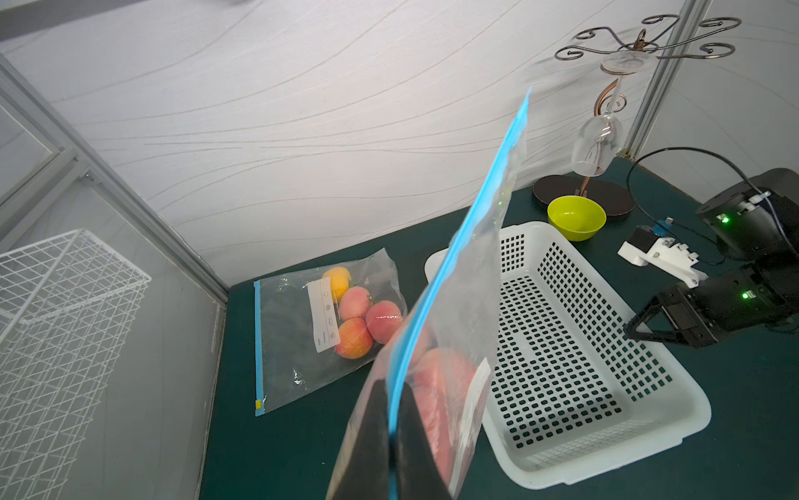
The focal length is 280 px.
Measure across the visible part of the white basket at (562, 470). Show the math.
Actual span ≈ 27.5 cm
Edge pixels: (486, 435), (628, 305)
Span in the image = √((628 - 486)² + (435 - 305)²) = 193 px
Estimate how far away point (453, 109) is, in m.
0.602
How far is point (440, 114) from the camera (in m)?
0.601
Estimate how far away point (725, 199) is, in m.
0.297
